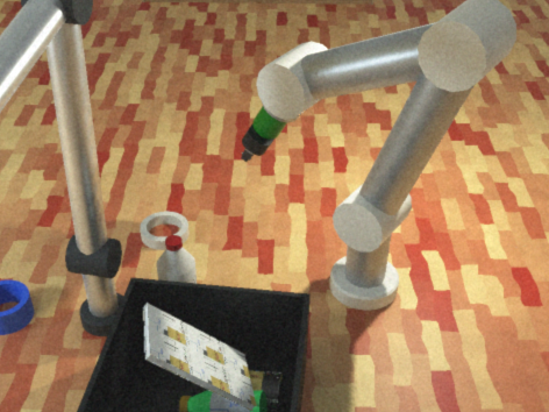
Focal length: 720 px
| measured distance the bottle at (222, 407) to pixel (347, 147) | 0.93 metres |
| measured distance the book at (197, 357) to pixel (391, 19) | 1.77 metres |
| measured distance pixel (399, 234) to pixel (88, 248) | 0.68 metres |
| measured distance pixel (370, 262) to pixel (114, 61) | 1.25 metres |
